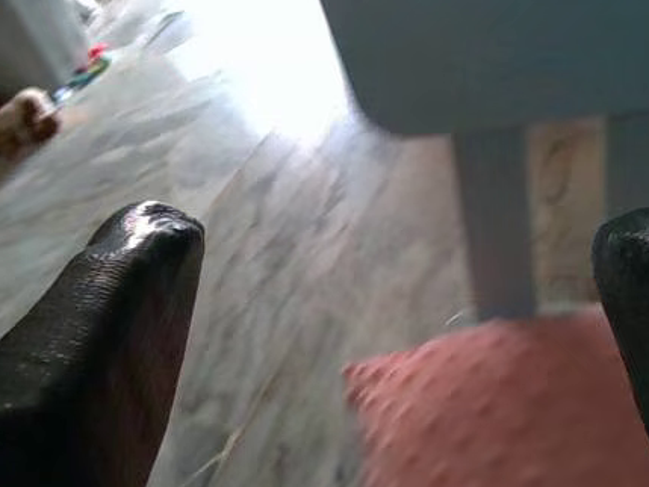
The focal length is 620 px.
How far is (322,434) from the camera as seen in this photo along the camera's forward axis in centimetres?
80.7

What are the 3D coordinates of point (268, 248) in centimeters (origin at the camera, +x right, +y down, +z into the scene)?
(-9.0, 0.9, 102.9)

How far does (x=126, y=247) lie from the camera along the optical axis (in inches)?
3.30

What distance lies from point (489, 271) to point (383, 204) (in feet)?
2.00

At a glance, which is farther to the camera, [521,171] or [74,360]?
[521,171]

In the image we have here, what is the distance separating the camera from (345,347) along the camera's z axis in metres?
0.87

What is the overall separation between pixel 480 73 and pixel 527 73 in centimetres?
2.6

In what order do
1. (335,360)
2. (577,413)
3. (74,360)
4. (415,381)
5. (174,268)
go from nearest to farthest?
(74,360)
(174,268)
(577,413)
(415,381)
(335,360)

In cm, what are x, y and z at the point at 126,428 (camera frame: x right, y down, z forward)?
(-2.3, 2.1, 7.4)

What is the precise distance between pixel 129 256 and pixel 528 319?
338 mm

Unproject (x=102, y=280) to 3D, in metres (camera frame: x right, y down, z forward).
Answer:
(-0.027, 0.004, 0.076)

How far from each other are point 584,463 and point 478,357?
8.3 centimetres

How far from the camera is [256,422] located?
2.771 feet

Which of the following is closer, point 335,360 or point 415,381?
point 415,381

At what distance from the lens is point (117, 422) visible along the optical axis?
7.1 centimetres

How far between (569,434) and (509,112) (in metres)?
0.18

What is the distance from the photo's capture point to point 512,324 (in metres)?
0.38

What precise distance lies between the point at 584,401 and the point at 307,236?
0.73 meters

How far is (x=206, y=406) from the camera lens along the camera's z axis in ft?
2.89

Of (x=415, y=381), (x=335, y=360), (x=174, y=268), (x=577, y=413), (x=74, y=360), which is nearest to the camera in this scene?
(x=74, y=360)

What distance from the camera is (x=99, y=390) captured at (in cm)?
6.7

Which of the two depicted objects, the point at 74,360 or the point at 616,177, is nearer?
the point at 74,360

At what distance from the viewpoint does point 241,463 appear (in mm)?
817
